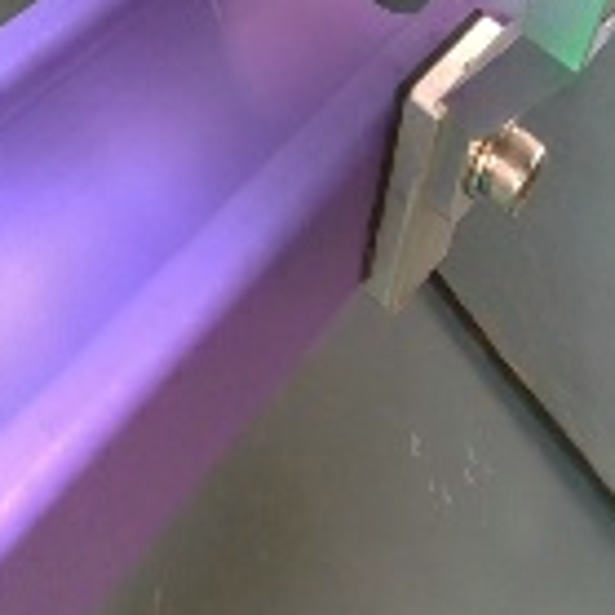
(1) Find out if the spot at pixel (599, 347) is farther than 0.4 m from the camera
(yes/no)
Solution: No
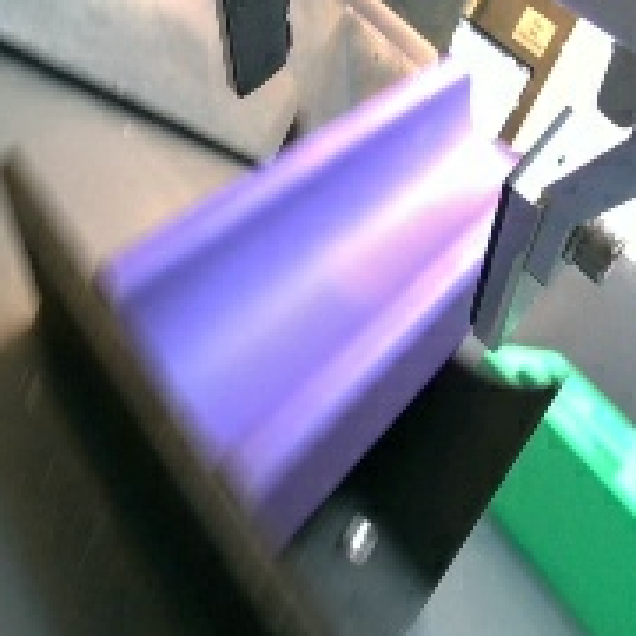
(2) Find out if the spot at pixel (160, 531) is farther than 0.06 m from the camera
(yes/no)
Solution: Yes
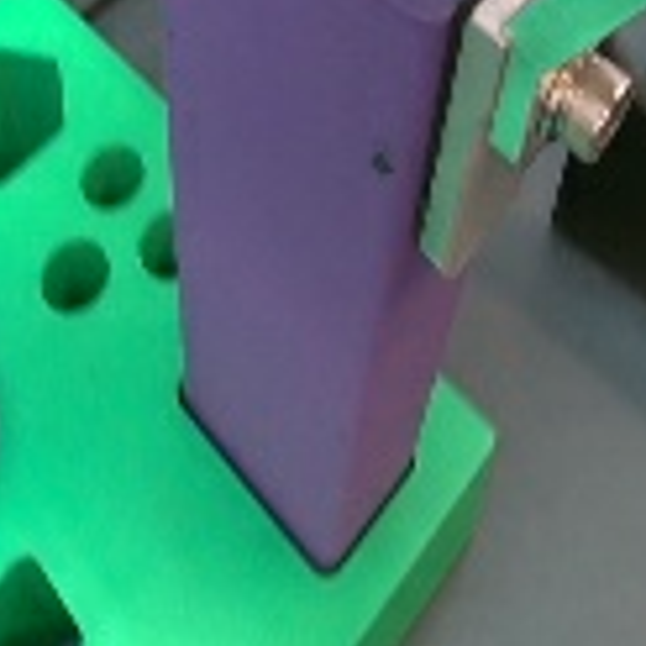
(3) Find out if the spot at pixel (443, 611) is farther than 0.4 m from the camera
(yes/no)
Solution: No
